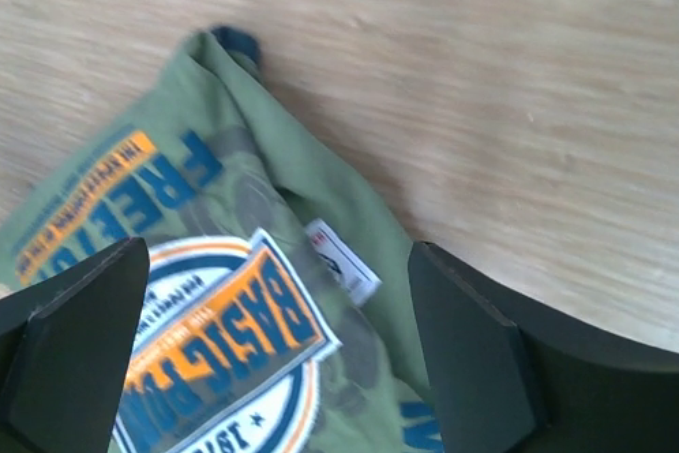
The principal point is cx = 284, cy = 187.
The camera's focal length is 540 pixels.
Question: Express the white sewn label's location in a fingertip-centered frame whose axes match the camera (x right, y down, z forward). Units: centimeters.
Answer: (3.5, 2.2, 8.7)

